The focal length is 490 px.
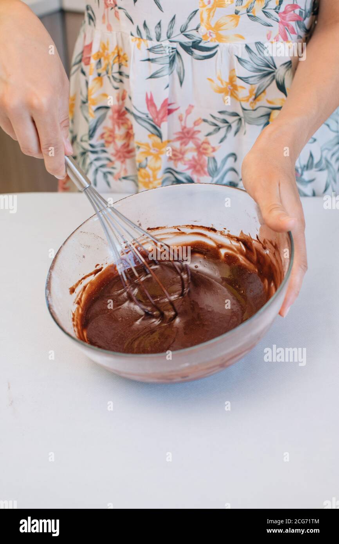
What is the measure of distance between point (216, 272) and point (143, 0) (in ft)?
1.63

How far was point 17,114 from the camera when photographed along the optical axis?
0.61 meters

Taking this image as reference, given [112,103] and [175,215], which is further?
[112,103]

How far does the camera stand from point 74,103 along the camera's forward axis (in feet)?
3.52

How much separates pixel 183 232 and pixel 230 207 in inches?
3.8

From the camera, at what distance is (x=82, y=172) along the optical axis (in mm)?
652

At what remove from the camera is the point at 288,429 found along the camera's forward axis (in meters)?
0.54

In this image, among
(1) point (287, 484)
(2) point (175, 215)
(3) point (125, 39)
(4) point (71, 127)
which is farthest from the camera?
(4) point (71, 127)

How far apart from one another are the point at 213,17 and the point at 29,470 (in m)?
0.75

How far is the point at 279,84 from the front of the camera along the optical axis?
2.96 ft

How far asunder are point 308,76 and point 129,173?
0.42 meters

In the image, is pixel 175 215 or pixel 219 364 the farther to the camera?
pixel 175 215

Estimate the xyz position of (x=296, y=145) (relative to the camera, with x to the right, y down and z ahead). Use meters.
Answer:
(0.19, -0.19, 0.73)

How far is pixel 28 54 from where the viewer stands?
0.65 m

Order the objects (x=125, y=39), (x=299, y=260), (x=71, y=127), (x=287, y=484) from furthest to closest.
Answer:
(x=71, y=127)
(x=125, y=39)
(x=299, y=260)
(x=287, y=484)

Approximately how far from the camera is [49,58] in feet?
2.17

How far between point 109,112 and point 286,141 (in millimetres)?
425

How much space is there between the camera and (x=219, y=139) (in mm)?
964

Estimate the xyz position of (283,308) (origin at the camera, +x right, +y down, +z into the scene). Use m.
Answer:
(0.14, 0.04, 0.59)

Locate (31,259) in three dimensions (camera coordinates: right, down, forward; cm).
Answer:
(-23, -2, 81)

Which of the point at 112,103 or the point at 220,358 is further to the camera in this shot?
the point at 112,103

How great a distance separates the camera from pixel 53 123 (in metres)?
0.61

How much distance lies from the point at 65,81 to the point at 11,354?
0.38 metres
